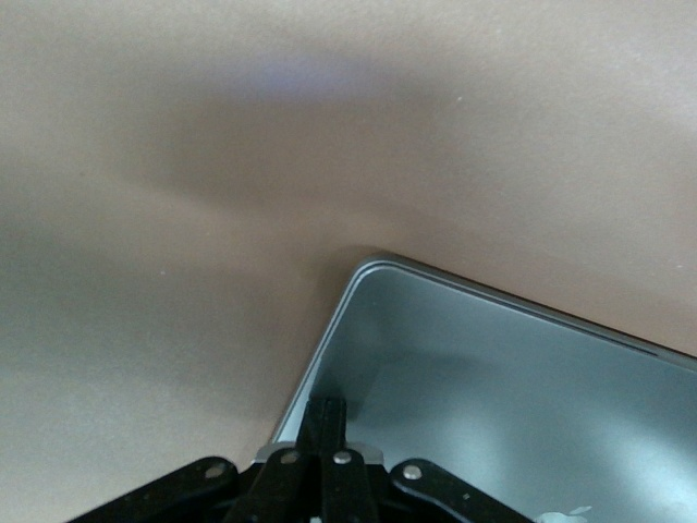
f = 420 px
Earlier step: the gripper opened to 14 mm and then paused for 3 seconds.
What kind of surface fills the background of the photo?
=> It is a plain, smooth surface in beige and greyish tones.
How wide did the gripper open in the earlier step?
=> 14 mm
For this image, determine the depth of the spot seen at (512, 392).
=> 6.8 inches
Give me the range from the camera to pixel (461, 242).
=> 5.4 inches
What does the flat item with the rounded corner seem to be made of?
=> It seems to be made of smooth grey metal.
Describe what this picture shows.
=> A black gripper with visible screws reaches over the corner of a silvery laptop-like item with part of an apple logo, lying on a plain pale surface.
